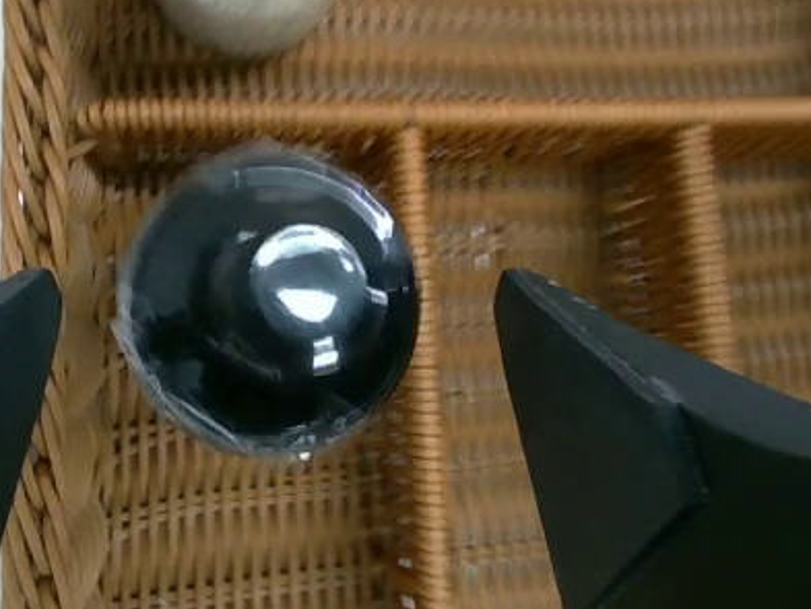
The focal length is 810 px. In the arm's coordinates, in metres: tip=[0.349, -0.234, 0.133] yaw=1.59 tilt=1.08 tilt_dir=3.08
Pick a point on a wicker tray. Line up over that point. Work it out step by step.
Wicker tray: at (640, 52)
Where the gripper would land: (272, 289)
Offset right in the image ≈ 0.144 m
Offset up in the image ≈ 0.095 m
Image right, in the arm's axes = (cos(yaw), sin(yaw)) = (cos(1.59), sin(1.59)) = (-0.019, 1.000)
Image up, in the arm's axes = (-sin(yaw), cos(yaw)) = (-1.000, -0.019)
Move = offset right · image right + offset up · image up = 0.144 · (-0.019, 1.000) + 0.095 · (-1.000, -0.019) = (-0.098, 0.142) m
Goal = tip + move = (0.349, -0.234) + (-0.098, 0.142) = (0.251, -0.092) m
Length of the move = √((-0.098)² + 0.142²) = 0.173 m
Lined up to begin with (within 0.02 m)? 0.173 ≥ 0.02, so no
